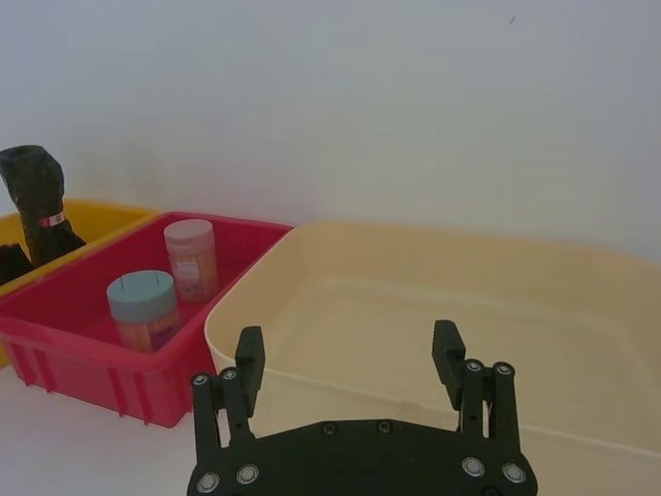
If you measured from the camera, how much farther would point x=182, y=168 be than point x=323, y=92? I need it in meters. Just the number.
0.084
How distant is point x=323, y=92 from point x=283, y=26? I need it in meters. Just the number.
0.073
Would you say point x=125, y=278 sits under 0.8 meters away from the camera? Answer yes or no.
Yes.
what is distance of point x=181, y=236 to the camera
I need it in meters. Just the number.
0.408
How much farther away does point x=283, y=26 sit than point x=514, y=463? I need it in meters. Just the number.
0.297
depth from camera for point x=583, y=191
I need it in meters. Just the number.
0.390
